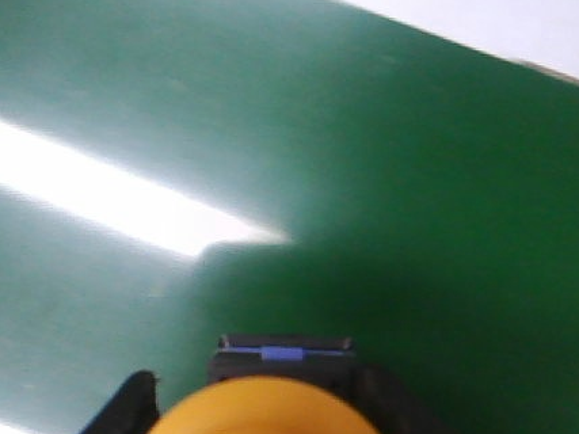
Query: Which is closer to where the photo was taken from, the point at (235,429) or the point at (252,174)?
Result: point at (235,429)
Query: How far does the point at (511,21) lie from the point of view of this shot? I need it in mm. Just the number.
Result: 275
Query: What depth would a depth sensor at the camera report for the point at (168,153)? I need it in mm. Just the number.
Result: 197
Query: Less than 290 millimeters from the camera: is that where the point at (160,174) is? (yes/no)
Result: yes
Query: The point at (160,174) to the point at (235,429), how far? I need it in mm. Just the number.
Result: 124
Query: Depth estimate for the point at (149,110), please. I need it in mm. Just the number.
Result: 198
